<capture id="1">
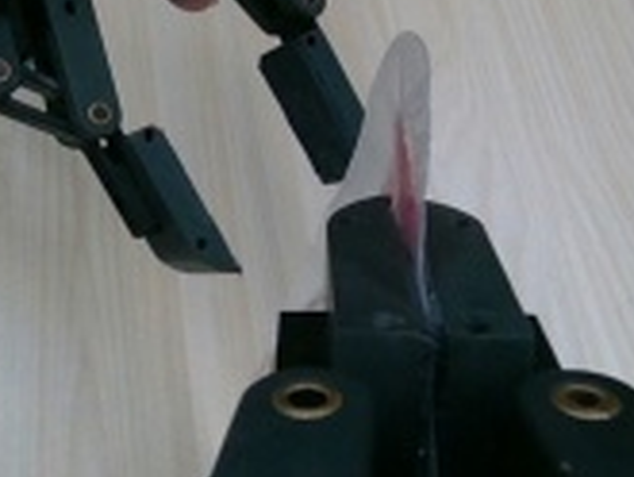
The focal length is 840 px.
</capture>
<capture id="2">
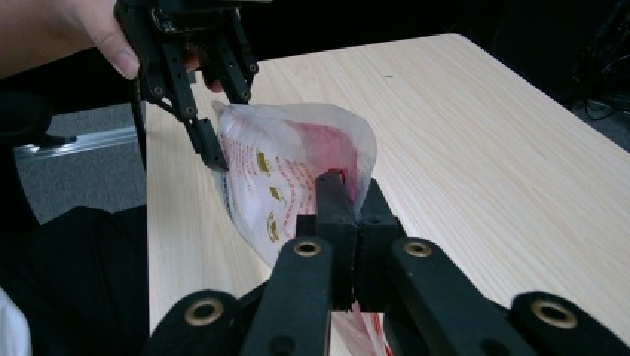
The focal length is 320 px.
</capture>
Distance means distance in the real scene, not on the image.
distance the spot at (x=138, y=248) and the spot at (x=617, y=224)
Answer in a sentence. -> The distance from the spot at (x=138, y=248) to the spot at (x=617, y=224) is 54.9 centimetres.
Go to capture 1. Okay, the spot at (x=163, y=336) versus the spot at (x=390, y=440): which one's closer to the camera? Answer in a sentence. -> From the camera's viewpoint, the closer of the spot at (x=163, y=336) and the spot at (x=390, y=440) is the spot at (x=390, y=440).
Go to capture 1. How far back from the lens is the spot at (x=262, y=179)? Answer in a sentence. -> The spot at (x=262, y=179) has a depth from the camera of 37.2 centimetres.
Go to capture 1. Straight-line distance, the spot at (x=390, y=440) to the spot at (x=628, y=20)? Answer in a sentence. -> In the real scene, the spot at (x=390, y=440) and the spot at (x=628, y=20) are separated by 41.5 centimetres, point to point.
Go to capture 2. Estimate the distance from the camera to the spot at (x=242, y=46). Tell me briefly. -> The depth at the spot at (x=242, y=46) is 24.2 centimetres.
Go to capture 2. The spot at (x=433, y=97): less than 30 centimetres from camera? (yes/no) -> no
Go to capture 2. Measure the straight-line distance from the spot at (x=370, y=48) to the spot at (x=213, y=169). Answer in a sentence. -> The distance separating the spot at (x=370, y=48) and the spot at (x=213, y=169) is roughly 45.4 centimetres.
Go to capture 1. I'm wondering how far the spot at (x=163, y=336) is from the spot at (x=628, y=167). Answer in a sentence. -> distance from the spot at (x=628, y=167) to the spot at (x=163, y=336) is roughly 23.2 centimetres
